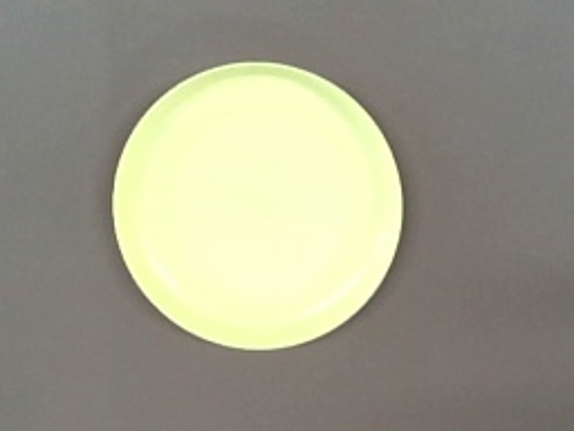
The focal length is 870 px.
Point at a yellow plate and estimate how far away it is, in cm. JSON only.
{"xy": [256, 180], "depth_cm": 56.1}
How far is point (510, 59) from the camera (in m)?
0.543
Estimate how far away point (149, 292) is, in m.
0.570
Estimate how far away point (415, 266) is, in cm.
58.3
